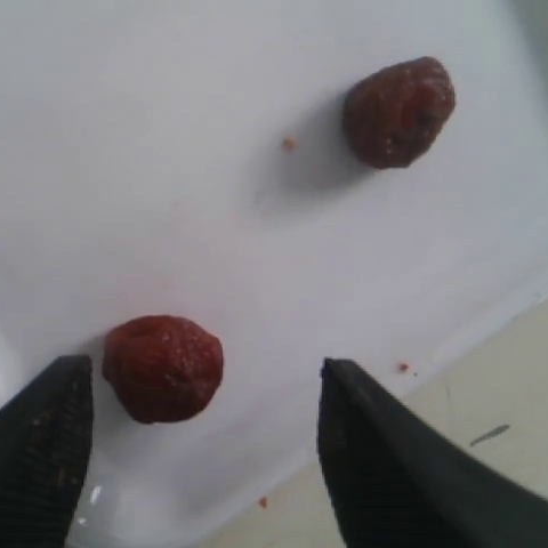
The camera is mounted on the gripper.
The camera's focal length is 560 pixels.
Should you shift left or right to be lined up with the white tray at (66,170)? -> Left
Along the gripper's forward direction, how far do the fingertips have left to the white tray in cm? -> 3.1 cm
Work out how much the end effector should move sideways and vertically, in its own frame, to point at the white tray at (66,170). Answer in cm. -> Left by 3.5 cm / up by 4.2 cm
